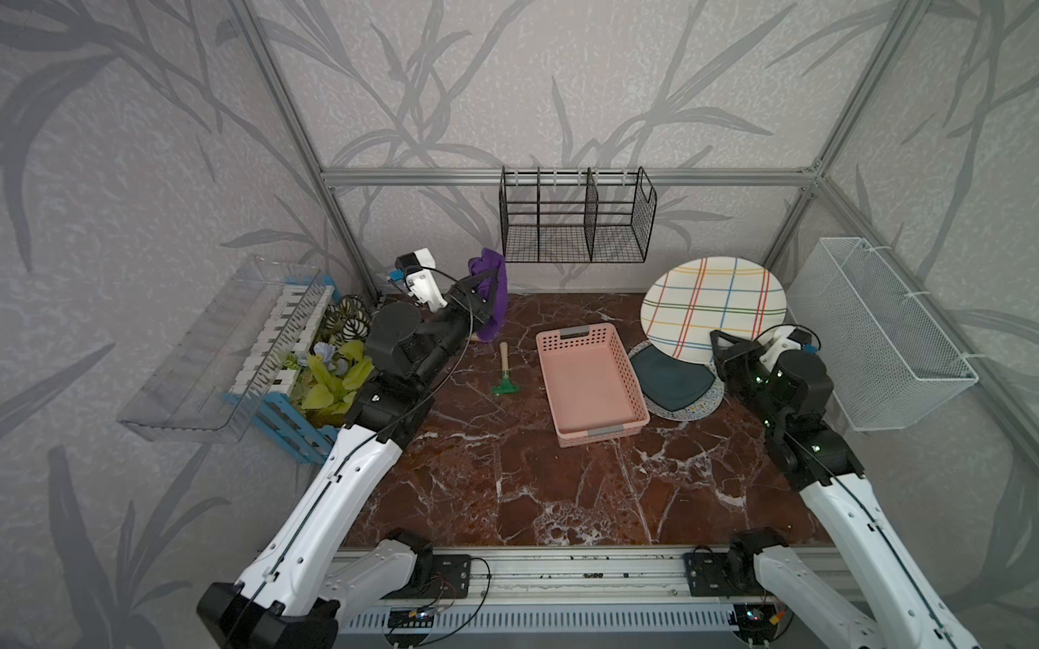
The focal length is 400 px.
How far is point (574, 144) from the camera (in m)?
0.927
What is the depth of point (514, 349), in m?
1.098
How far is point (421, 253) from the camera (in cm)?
56.3
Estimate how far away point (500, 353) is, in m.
1.067
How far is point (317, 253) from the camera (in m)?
0.987
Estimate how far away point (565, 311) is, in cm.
118.4
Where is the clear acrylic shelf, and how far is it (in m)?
(224, 358), 0.709 m
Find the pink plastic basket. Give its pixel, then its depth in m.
(591, 379), 1.022 m
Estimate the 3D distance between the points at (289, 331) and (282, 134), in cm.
46.8
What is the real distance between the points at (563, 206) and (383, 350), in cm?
73.5
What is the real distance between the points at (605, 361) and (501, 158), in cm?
57.4
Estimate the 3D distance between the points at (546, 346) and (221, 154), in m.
0.760
